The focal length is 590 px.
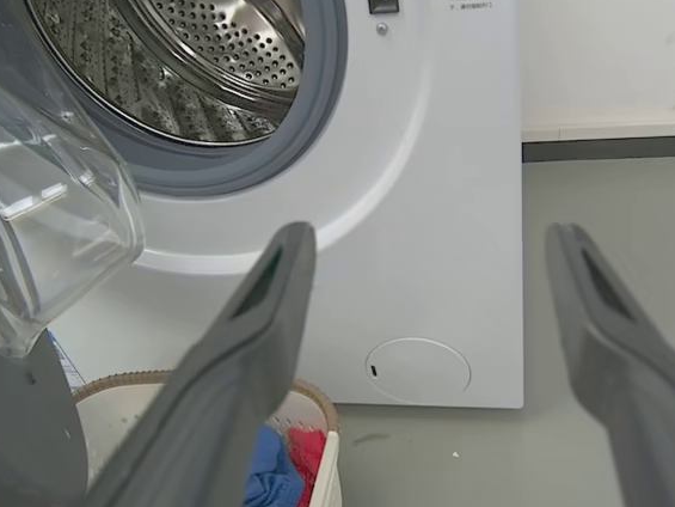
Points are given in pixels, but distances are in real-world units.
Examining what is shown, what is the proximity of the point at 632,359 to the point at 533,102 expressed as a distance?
102.6 centimetres

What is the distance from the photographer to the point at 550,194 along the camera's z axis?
1.008m

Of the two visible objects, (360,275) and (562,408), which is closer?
(360,275)

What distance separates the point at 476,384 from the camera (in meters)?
0.636

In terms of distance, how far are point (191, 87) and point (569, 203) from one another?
25.22 inches

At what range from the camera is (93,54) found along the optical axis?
787mm

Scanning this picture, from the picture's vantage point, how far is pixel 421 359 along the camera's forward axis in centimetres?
62.8

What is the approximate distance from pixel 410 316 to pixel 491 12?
0.309m

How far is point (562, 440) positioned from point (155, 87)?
698mm

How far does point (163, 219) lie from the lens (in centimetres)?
60.2

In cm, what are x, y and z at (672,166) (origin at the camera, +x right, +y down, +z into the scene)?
(60.8, -15.6, 99.9)

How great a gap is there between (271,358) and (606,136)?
1.071 m

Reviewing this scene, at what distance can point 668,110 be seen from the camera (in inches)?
37.87

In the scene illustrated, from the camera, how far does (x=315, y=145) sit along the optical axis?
512 millimetres

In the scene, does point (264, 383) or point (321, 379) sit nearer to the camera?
point (264, 383)

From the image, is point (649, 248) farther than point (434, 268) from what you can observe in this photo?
Yes

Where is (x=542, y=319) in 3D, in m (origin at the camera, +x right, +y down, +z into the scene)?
(0.268, 0.088, 0.757)

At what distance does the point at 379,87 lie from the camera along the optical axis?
1.517 ft

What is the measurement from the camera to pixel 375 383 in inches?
26.36

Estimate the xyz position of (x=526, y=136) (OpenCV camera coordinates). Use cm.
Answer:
(34.4, -21.4, 104.1)

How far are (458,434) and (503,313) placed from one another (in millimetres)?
189

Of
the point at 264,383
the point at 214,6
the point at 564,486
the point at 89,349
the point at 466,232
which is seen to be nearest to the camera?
the point at 264,383

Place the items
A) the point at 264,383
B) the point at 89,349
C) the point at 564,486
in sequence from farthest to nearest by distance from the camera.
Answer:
1. the point at 89,349
2. the point at 564,486
3. the point at 264,383
